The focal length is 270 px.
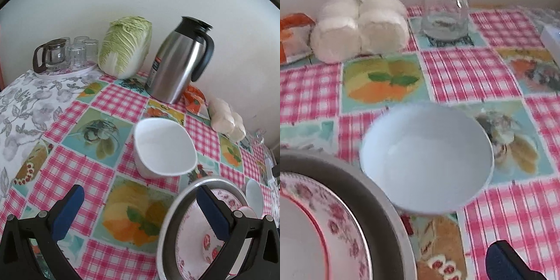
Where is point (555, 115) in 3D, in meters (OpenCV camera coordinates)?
(0.186, -0.035, 0.331)

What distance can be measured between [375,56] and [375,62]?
21 millimetres

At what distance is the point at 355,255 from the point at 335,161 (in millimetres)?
78

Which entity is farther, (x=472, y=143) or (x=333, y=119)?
(x=333, y=119)

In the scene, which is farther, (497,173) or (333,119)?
(333,119)

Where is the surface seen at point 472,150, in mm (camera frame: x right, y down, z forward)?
(49, 9, 244)

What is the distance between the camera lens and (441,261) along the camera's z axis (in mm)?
221

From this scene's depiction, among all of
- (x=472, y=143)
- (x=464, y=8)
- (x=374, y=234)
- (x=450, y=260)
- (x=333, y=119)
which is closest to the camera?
(x=374, y=234)

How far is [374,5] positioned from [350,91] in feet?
0.483

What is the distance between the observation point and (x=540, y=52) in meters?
0.428

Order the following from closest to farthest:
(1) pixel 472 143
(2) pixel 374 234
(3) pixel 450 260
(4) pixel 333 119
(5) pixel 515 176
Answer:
(2) pixel 374 234 < (3) pixel 450 260 < (1) pixel 472 143 < (5) pixel 515 176 < (4) pixel 333 119

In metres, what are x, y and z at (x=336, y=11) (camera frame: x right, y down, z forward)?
(-0.120, -0.201, 0.368)

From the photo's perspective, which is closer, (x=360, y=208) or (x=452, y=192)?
(x=360, y=208)

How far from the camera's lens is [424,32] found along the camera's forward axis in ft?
1.486

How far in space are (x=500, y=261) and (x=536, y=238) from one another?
16.7cm

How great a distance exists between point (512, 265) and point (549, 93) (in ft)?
1.087

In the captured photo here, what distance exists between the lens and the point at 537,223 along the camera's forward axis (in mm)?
243

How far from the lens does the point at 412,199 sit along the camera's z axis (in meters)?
0.229

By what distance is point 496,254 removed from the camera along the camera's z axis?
10.0 cm

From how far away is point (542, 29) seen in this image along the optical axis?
0.472m

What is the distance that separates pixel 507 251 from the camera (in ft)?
0.314

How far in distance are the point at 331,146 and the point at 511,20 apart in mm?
430

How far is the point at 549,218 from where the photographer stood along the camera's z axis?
24.5 centimetres
